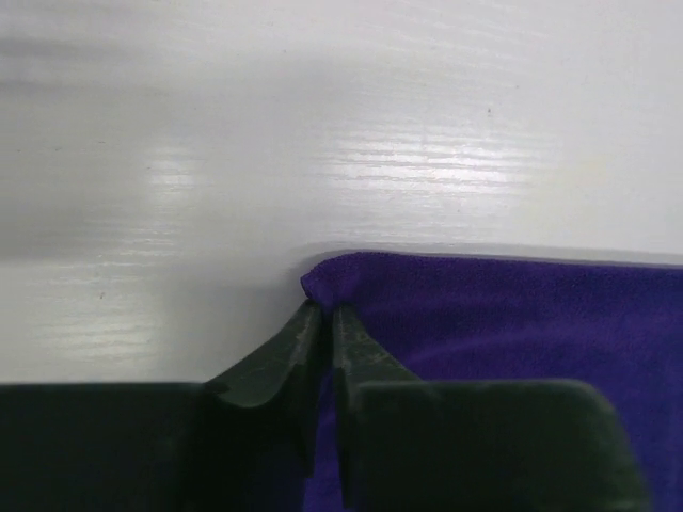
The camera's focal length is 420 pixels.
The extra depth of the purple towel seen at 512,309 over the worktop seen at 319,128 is 1.1 in.
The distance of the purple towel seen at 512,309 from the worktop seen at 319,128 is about 3.9 in.
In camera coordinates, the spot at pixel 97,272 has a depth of 5.1 in.
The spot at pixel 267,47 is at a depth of 4.9 in.
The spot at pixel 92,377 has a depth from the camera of 5.4 in.
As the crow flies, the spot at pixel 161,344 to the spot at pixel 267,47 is 4.0 in.
